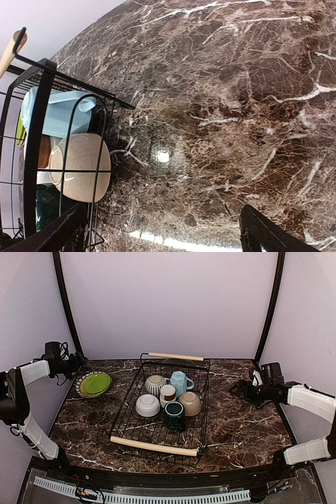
Q: Gripper needs to go left or right to reach the rack near x=34, y=158?
A. left
B. right
A: A.
Q: Still short of the rack near x=34, y=158 after the jaws advance 2 cm straight ahead?
A. No
B. Yes
A: B.
